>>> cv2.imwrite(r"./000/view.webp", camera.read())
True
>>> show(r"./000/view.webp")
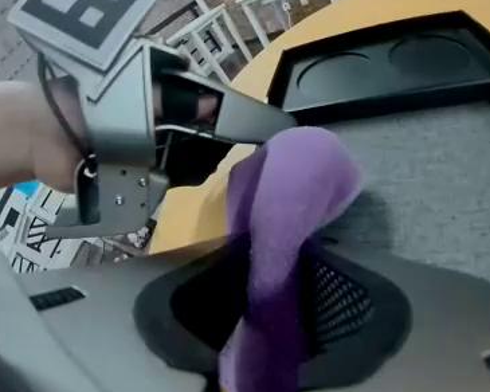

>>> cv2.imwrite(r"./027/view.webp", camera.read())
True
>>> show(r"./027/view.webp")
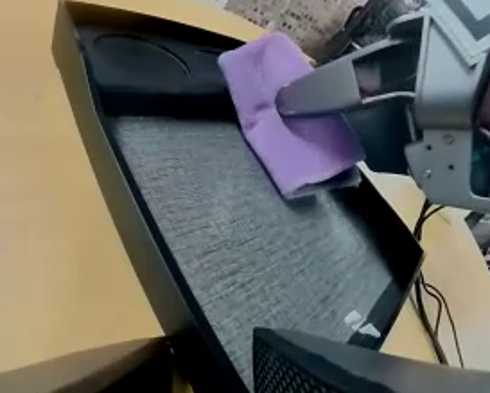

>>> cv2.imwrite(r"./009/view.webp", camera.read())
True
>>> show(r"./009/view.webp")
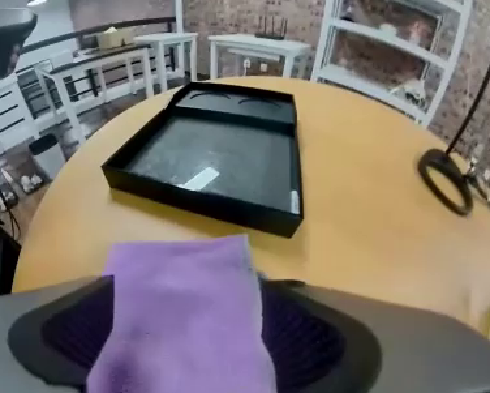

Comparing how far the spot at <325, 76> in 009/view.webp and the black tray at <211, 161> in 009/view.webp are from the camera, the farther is the spot at <325, 76> in 009/view.webp.
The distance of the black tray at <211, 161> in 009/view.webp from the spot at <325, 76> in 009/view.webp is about 166.8 cm.
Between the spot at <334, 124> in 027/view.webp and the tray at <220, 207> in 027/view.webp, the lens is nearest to the tray at <220, 207> in 027/view.webp.
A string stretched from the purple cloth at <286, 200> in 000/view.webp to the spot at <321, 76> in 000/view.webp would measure 16.4 cm.
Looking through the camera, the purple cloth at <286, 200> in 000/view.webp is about 9.0 cm away.
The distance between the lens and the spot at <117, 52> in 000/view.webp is 6.7 cm.
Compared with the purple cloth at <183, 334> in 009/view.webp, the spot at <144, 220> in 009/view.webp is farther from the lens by 6.2 cm.
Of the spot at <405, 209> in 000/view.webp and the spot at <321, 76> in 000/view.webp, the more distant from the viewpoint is the spot at <321, 76> in 000/view.webp.
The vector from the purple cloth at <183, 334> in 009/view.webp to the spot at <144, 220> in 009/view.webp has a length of 11.1 cm.
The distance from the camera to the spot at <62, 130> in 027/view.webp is 14.0 cm.
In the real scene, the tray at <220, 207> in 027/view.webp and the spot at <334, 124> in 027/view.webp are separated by 11.4 cm, point to point.
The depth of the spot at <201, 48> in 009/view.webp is 240.0 cm.
